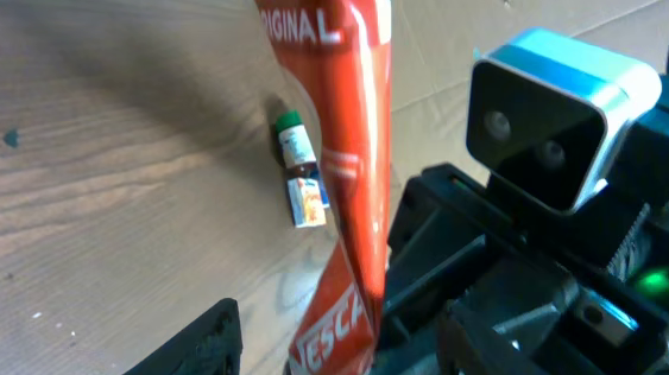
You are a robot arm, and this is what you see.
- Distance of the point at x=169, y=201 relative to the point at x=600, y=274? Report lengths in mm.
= 398
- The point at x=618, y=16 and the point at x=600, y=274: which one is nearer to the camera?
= point at x=600, y=274
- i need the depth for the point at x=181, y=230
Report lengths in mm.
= 425
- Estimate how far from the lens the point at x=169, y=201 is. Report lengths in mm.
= 422
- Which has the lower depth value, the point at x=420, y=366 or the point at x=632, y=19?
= point at x=420, y=366
